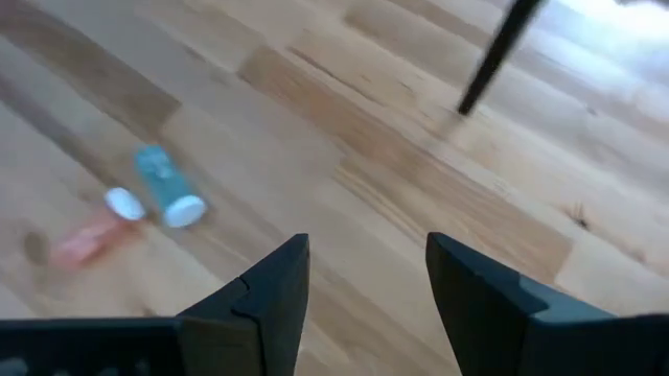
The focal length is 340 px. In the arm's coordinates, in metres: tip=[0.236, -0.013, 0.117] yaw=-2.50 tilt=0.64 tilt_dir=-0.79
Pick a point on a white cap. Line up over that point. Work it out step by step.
White cap: pixel (186, 209)
Spot straight below the gripper: (375, 264)
Offset right in the picture ≈ -0.129 m
Offset up in the picture ≈ 0.036 m
Picture right, in the arm's axes = (cos(yaw), sin(yaw)) = (cos(-2.50), sin(-2.50)) = (-0.801, -0.598)
Picture up, in the arm's axes = (-sin(yaw), cos(yaw)) = (0.598, -0.801)
Move = offset right * picture right + offset up * picture up = -0.129 * (-0.801, -0.598) + 0.036 * (0.598, -0.801) = (0.125, 0.048) m
Goal = tip + move = (0.236, -0.013) + (0.125, 0.048) = (0.361, 0.035) m
Length of the move = sqrt(0.125^2 + 0.048^2) = 0.134 m
Lined up already (within 0.02 m)? 0.134 >= 0.02, so no
